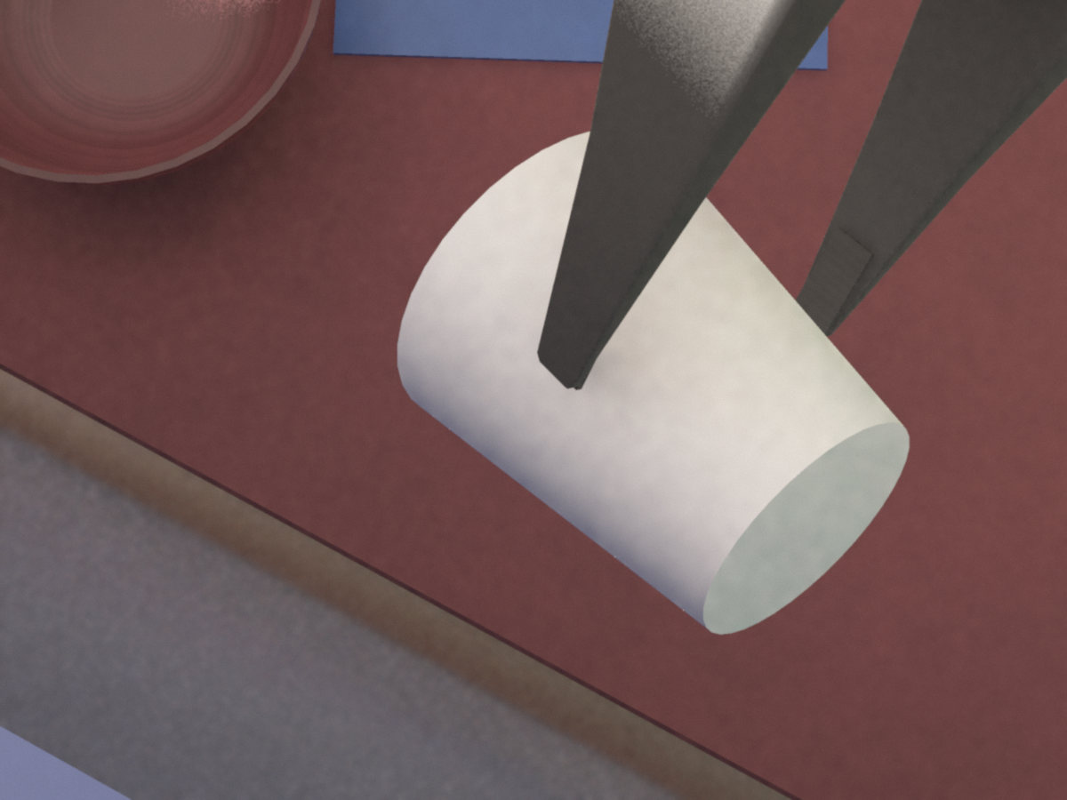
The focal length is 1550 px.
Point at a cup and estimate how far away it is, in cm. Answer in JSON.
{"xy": [669, 412], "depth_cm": 33.2}
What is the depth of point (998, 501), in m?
0.613
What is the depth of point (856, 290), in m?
0.386
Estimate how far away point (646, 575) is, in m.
0.349
